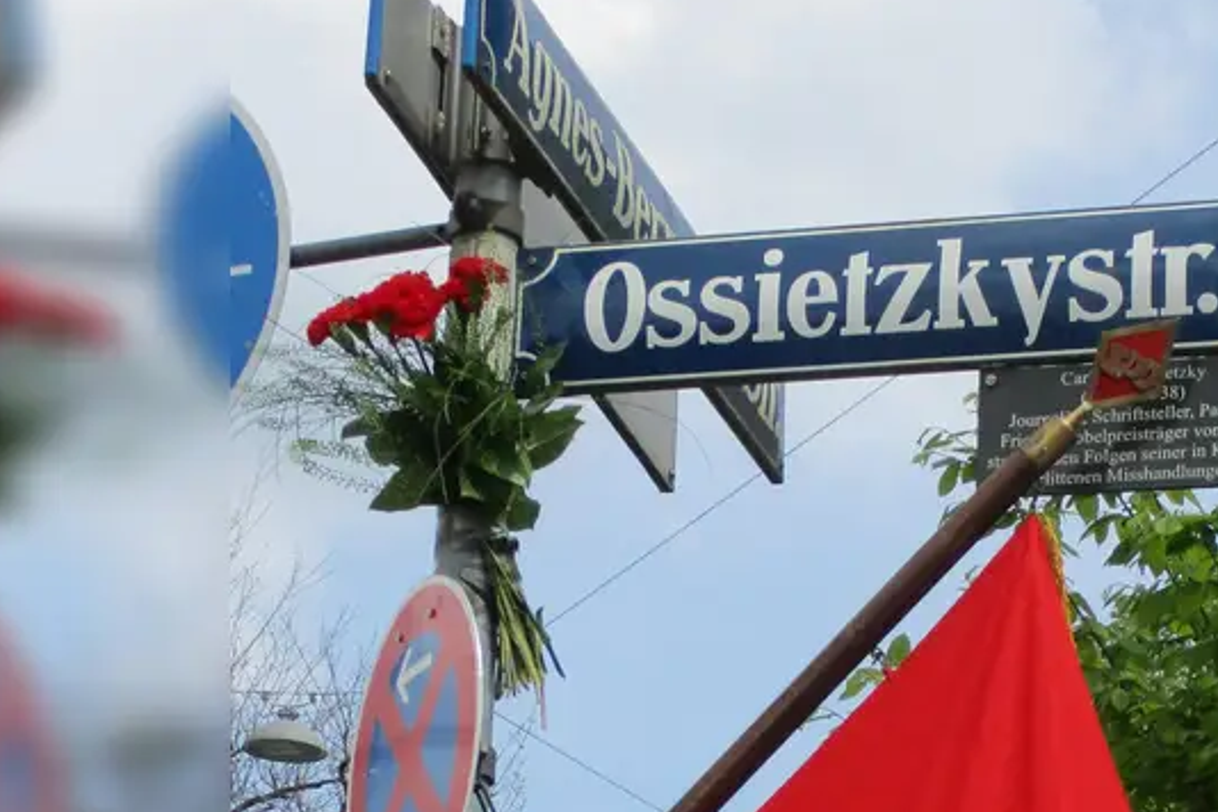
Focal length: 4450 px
Prompt: Is the breadth of the bouquet of flowers at (455, 420) smaller than 1 foot?
Response: Yep

